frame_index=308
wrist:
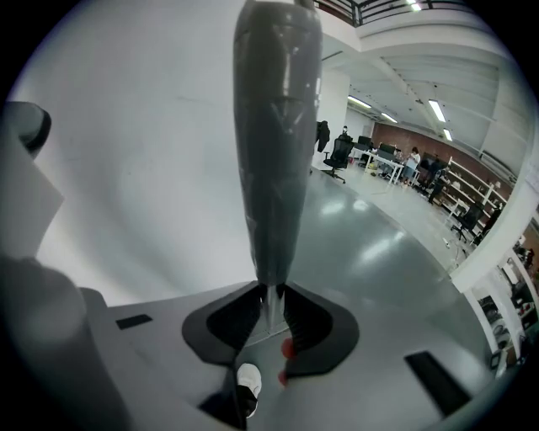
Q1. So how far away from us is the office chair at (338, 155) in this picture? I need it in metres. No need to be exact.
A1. 2.9

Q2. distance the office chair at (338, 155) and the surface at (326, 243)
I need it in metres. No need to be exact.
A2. 2.9

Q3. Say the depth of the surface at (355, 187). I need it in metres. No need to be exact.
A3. 3.0

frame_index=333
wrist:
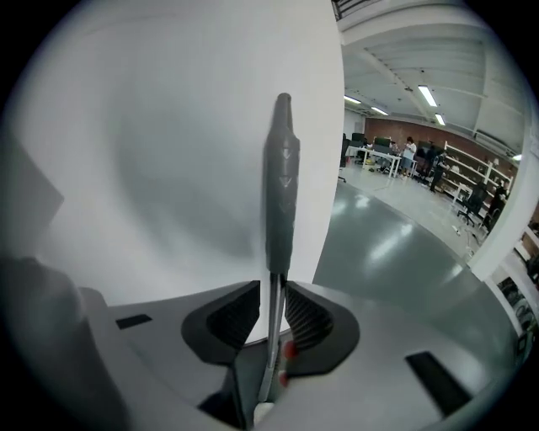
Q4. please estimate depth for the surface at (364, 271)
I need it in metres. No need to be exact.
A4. 0.8

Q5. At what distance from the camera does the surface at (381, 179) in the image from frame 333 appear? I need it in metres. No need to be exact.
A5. 3.3

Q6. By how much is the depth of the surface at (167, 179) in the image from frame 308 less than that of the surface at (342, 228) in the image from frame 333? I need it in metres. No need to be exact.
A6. 1.0

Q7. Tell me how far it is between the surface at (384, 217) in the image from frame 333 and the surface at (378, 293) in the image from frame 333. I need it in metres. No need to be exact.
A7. 1.1

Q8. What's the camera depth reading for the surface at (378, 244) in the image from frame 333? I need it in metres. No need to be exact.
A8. 1.0

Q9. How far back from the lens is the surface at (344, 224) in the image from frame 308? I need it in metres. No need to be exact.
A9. 1.3

